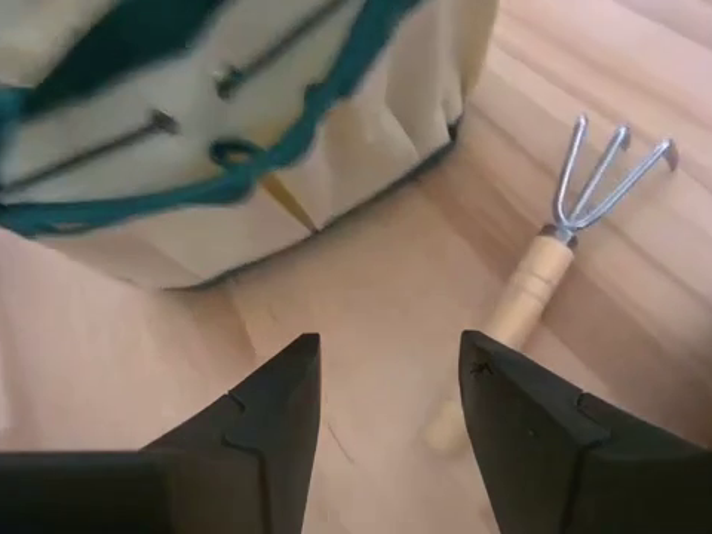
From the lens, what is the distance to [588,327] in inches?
7.52

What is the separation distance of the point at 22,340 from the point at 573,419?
0.312 metres

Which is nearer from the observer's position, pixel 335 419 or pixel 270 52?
pixel 270 52

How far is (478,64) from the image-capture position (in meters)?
0.212

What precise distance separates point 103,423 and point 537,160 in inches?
9.84

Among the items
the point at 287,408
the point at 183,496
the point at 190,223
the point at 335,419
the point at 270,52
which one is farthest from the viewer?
the point at 335,419

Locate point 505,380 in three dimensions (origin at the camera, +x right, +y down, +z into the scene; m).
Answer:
(0.025, 0.019, 0.082)

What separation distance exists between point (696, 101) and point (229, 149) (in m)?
0.207

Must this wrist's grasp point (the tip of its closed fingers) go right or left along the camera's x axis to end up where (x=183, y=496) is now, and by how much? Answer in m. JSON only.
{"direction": "left", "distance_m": 0.021}

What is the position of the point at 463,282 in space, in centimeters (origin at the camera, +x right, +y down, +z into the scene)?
(4.7, 0.7, 21.3)

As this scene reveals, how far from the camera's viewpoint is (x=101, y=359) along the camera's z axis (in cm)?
25.5

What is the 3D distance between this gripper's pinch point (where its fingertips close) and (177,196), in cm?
8.1

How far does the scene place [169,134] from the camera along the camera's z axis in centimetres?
13.9

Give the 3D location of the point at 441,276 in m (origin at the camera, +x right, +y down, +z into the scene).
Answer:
(0.038, 0.004, 0.218)

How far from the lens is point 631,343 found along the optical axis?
0.603 ft

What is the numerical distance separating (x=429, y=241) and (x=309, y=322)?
0.069 m

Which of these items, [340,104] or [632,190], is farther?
[632,190]

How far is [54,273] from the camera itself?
0.293m

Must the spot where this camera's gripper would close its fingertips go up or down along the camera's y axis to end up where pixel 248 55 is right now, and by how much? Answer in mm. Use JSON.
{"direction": "up", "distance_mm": 78}

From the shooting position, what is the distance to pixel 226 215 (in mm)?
179

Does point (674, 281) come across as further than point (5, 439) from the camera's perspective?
No

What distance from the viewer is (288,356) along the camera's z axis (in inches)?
3.52

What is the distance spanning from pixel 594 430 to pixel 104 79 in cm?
13.4

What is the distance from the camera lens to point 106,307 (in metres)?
0.269

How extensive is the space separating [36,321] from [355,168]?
0.221 meters

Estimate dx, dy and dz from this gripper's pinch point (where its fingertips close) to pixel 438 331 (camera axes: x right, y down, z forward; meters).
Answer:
(0.027, 0.009, 0.098)

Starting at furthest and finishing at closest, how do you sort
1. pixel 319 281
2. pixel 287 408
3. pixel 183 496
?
pixel 319 281, pixel 287 408, pixel 183 496
